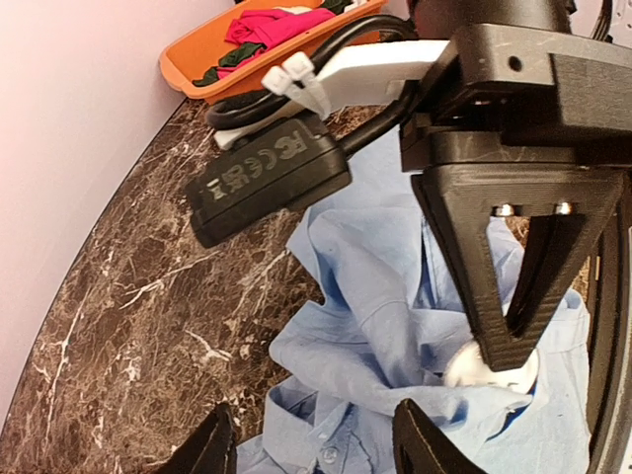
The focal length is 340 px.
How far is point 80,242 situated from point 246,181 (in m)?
0.580

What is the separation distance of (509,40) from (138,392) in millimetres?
445

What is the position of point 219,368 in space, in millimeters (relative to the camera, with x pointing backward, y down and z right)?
(-339, 141, -95)

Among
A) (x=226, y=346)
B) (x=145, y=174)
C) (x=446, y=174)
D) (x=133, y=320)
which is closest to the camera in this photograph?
(x=446, y=174)

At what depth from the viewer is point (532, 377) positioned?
107mm

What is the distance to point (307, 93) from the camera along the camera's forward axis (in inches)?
3.35

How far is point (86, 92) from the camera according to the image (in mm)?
455

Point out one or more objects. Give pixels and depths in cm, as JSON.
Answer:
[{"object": "brooch", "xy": [479, 371], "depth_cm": 11.0}]

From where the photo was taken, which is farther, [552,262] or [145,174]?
[145,174]

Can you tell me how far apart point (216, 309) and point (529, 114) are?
366 millimetres

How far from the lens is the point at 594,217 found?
0.079 meters

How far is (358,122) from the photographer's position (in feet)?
1.499

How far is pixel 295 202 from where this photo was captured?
0.313 feet

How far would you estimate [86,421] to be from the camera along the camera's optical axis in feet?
1.122

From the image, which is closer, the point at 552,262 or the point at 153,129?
the point at 552,262

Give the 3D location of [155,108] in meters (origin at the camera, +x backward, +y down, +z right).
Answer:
(-0.591, -0.257, -0.301)

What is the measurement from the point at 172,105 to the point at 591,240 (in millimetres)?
712

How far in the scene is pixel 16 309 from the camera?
419mm
